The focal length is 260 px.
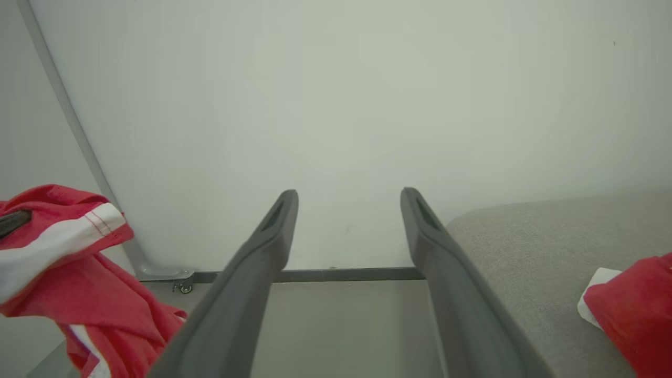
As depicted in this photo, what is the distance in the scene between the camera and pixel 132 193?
833mm

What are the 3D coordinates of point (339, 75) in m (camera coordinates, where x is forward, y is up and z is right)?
(0.587, 0.304, 0.005)

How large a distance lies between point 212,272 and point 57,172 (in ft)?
1.73

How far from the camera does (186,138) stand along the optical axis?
0.72 metres

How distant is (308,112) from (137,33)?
46.4 cm

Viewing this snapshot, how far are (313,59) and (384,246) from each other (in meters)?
0.53

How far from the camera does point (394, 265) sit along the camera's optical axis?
818 mm

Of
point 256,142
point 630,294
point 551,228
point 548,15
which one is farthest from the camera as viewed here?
point 256,142

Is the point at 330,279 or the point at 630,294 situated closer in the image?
the point at 630,294

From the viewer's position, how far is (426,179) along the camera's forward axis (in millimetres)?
670

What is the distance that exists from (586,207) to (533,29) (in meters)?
0.36

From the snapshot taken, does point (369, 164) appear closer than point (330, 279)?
Yes

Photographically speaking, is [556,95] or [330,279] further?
[330,279]

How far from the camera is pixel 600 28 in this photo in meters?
0.47

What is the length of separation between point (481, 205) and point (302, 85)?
0.54m

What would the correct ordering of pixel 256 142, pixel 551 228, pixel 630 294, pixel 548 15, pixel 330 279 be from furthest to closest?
1. pixel 330 279
2. pixel 256 142
3. pixel 548 15
4. pixel 551 228
5. pixel 630 294

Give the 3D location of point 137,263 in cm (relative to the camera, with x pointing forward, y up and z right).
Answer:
(90.8, -19.0, -71.0)

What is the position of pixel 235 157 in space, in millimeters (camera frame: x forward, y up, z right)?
(722, 145, -284)

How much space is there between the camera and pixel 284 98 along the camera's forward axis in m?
0.63

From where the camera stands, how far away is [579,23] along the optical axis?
47.4 centimetres

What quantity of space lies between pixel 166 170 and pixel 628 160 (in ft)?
3.94

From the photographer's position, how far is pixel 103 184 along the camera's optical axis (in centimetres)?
82.5

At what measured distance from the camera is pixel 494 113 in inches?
22.51
